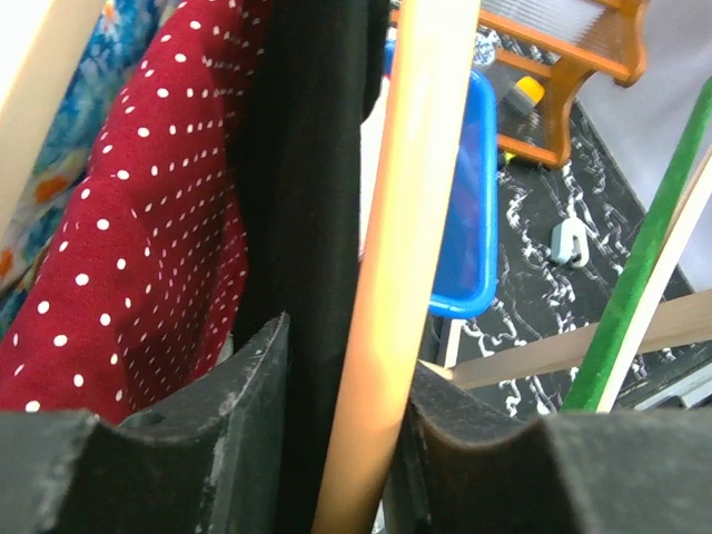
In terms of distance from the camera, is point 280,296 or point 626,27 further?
point 626,27

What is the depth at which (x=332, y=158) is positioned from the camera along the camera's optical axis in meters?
0.128

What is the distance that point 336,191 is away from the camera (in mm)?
126

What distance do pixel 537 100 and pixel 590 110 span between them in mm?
146

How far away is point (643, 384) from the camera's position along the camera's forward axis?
649mm

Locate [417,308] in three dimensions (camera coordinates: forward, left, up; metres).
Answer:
(0.089, -0.011, -0.008)

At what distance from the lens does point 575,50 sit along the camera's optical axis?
23.26 inches

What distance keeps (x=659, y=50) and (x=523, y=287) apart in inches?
16.70

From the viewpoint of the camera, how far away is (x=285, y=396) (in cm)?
12.3

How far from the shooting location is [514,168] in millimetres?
710

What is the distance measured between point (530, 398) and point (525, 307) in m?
0.116

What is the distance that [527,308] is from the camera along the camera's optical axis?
629 mm

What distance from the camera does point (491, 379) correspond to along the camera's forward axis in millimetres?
450

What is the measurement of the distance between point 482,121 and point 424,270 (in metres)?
0.510

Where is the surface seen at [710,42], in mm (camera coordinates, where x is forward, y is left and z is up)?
(669, -480, 303)

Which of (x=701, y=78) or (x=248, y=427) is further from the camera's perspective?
(x=701, y=78)

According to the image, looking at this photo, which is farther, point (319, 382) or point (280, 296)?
point (280, 296)
